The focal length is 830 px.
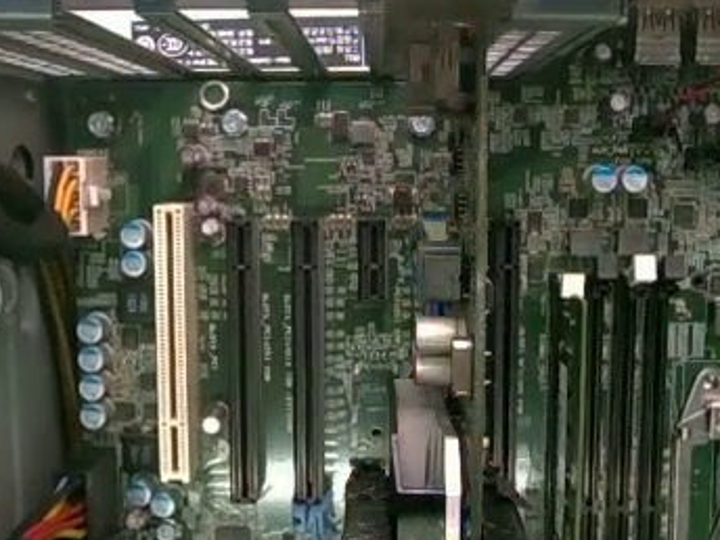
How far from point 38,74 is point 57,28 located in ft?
0.26

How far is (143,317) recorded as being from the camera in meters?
0.26

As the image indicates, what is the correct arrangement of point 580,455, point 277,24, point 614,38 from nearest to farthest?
point 277,24 < point 614,38 < point 580,455

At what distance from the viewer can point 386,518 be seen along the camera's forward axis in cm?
13.2

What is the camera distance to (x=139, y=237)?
0.26 metres

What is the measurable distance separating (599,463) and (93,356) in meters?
0.16

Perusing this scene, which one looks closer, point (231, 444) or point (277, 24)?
point (277, 24)

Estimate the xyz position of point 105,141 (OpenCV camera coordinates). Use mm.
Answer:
(-79, -40, 259)

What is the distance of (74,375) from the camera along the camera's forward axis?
268 mm

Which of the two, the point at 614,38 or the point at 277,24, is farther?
the point at 614,38

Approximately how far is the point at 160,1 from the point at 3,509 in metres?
0.16

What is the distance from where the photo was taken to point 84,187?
0.786 ft

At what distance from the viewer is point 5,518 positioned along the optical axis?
0.24 metres

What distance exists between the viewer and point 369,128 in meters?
0.26

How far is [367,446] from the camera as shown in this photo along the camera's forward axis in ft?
0.88

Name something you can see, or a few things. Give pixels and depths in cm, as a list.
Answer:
- gpu (430, 461): 13.7 cm

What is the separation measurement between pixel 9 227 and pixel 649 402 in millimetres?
194

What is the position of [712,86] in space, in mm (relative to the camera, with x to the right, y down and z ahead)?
(108, -56, 246)
